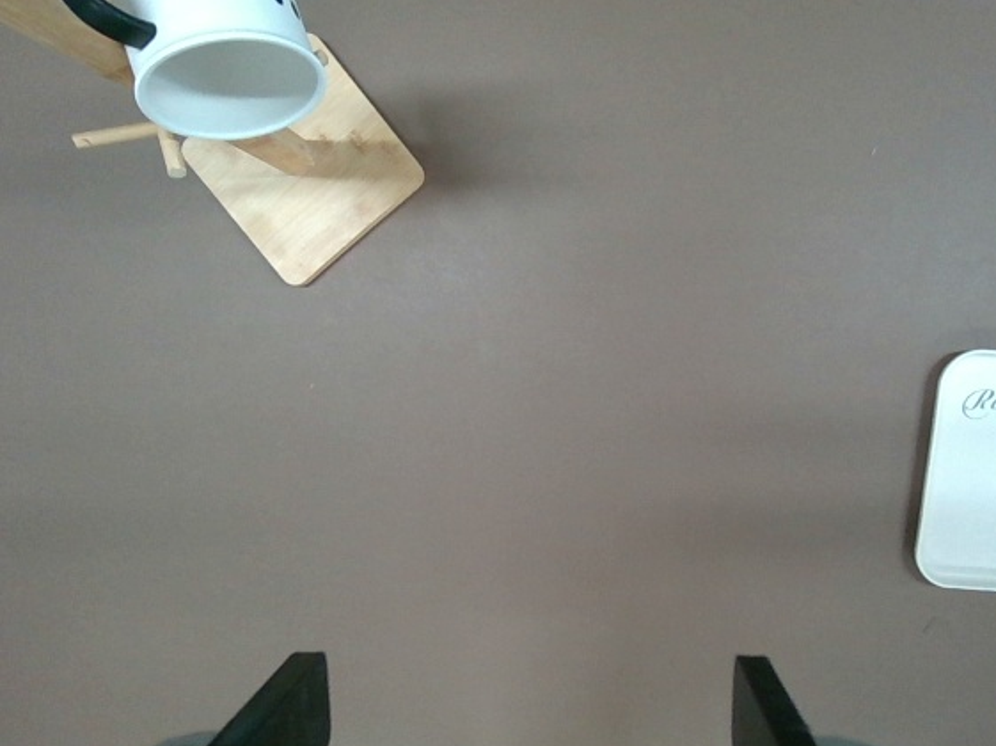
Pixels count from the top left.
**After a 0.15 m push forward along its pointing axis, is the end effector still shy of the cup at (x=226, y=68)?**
yes

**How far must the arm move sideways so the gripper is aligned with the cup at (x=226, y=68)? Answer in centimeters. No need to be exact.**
Lining my fingers up with the cup at (x=226, y=68) takes a sideways move of 18 cm left.

